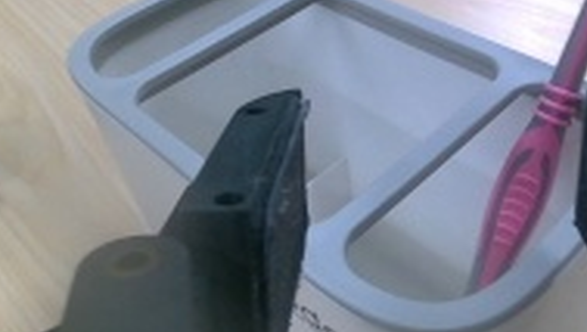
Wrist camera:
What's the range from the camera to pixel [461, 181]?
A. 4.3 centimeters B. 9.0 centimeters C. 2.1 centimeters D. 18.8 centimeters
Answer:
D
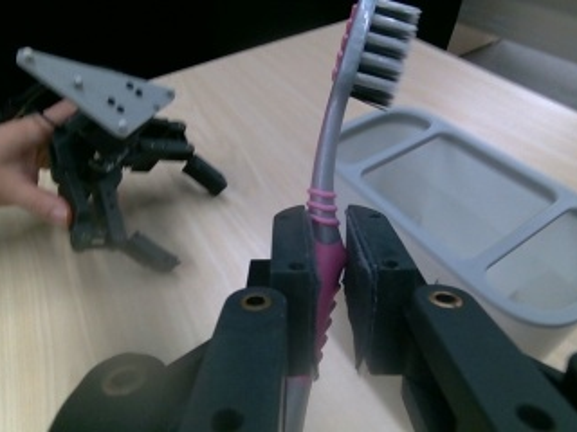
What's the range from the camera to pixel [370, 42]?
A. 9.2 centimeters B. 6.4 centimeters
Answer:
A
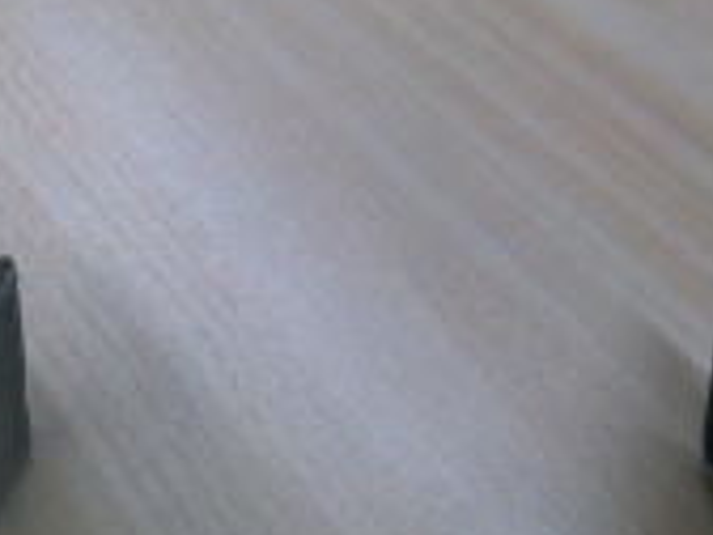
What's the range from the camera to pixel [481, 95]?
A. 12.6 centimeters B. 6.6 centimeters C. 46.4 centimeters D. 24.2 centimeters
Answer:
A
